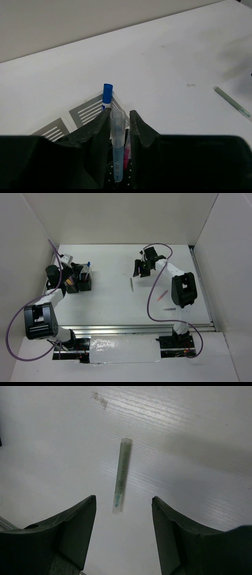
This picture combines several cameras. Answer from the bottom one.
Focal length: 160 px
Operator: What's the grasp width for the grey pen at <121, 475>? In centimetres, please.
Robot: Roughly 1.4 centimetres.
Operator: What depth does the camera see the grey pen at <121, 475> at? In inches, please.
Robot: Depth: 8.8 inches.
